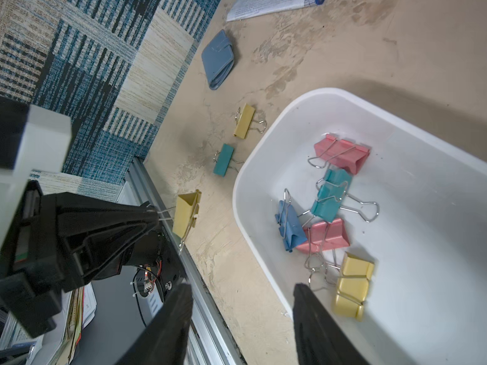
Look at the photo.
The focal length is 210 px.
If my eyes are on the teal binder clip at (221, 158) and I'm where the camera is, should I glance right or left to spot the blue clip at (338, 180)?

right

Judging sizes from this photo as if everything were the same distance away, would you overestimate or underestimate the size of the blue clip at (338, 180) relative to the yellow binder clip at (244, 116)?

overestimate

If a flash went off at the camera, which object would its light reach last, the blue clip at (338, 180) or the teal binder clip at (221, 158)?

the teal binder clip

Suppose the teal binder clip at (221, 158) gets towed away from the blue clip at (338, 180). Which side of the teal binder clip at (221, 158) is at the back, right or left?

right

